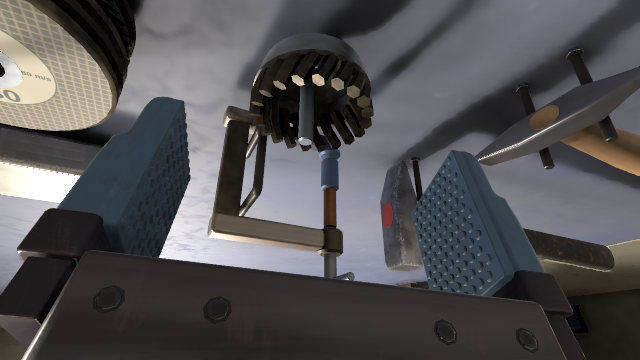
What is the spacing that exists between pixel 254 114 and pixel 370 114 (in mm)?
63

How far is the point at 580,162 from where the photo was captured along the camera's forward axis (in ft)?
1.142

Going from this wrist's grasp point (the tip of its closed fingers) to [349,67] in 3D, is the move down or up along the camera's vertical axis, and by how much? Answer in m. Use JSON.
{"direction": "up", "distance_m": 0.050}

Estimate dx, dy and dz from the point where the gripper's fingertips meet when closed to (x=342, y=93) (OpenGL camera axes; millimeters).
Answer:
(16, 50, -86)

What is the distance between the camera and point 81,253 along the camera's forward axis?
68 mm

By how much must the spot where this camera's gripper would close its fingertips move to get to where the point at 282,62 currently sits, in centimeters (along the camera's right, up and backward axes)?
(-1.7, 5.4, -4.0)

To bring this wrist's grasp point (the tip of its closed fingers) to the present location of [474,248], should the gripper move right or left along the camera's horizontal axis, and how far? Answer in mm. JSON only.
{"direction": "right", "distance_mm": 49}

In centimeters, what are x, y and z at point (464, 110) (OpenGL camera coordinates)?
(11.7, 5.6, -27.4)

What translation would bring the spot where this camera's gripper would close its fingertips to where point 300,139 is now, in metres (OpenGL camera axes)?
(-0.008, 0.015, -0.047)

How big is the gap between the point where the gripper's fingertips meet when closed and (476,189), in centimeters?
5.8

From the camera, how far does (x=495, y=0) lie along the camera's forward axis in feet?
0.615

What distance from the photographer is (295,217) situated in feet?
1.639

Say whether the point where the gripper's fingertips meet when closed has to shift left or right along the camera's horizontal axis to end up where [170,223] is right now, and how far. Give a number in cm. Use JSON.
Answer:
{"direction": "left", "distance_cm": 5.0}

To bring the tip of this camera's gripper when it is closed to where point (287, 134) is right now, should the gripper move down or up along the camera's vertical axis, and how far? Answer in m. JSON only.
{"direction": "up", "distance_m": 0.023}

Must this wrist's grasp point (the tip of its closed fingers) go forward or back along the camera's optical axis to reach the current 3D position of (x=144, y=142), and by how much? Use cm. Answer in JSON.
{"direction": "back", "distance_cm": 3.8}

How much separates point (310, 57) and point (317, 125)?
65 mm

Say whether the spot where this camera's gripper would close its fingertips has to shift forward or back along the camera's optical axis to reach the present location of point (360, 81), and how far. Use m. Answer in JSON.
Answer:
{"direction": "forward", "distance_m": 0.040}

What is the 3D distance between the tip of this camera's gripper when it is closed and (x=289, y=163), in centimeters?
22.5

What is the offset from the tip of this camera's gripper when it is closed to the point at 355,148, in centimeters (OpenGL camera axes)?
(3.6, 2.5, -19.6)

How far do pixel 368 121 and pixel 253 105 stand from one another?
64 mm
